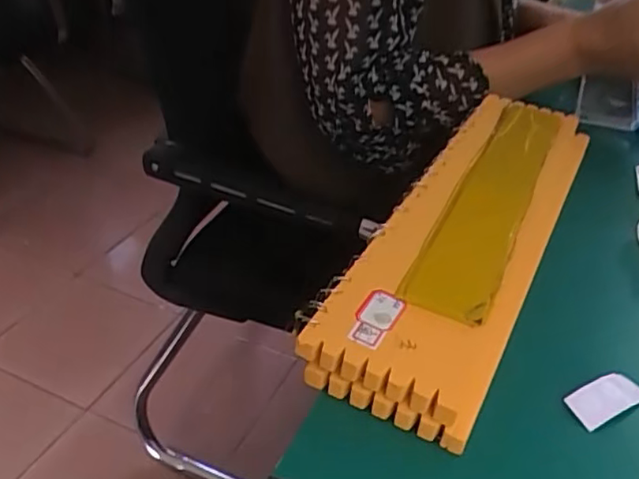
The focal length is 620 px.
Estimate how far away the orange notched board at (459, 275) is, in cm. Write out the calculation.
Edge pixels: (506, 99), (377, 418)
Actual size ~ 22.2 cm
Apparent size = sqrt((506 - 377)**2 + (418 - 99)**2) = 344 px
Depth = focal length * actual size / apparent size = 620 * 22.2 / 344 = 40.0 cm
